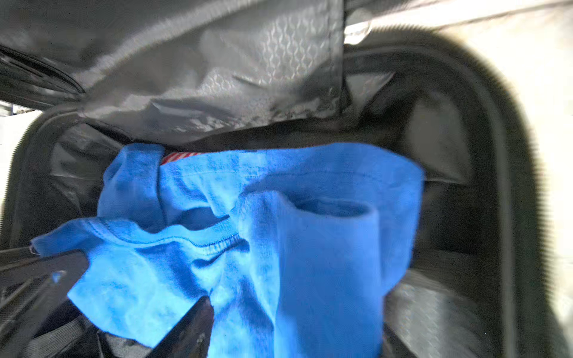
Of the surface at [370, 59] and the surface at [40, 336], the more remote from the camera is the surface at [40, 336].
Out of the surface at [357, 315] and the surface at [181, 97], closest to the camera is the surface at [357, 315].
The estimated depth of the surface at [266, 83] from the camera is 125 millimeters.
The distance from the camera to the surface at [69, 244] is 179 millimeters.
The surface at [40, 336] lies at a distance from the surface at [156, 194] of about 177 millimeters.
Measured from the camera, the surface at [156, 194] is 187 millimeters away.
